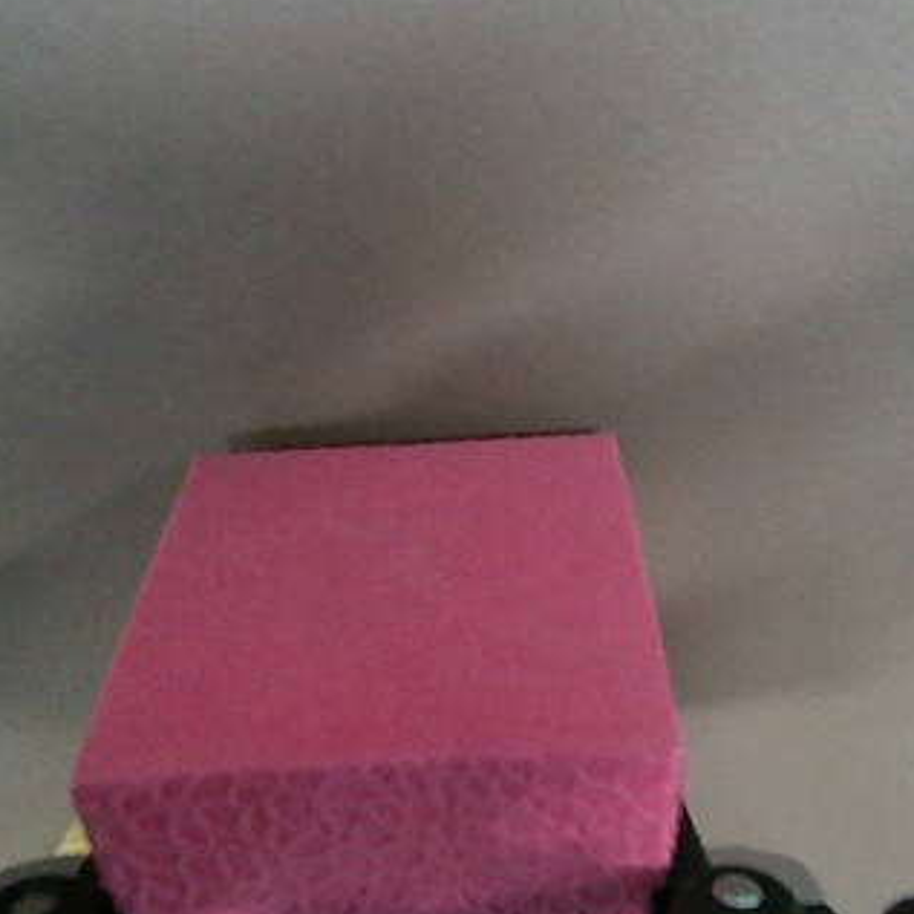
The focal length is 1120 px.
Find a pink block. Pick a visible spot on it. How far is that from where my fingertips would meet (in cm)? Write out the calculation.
Where the fingertips would meet: at (414, 779), depth ≈ 16.4 cm
Pink block: at (376, 788), depth ≈ 10.8 cm
Forward = object depth - fingertip depth = 10.8 - 16.4 = -5.6 cm
Right of the fingertips ≈ 0.0 cm
Down from the fingertips ≈ -2.0 cm
Total distance = sqrt(forward^2 + right^2 + down^2) = sqrt((-5.6)^2 + 0.0^2 + (-2.0)^2) = 5.9 cm
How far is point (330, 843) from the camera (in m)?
0.111
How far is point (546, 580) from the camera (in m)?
0.130
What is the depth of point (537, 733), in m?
0.109
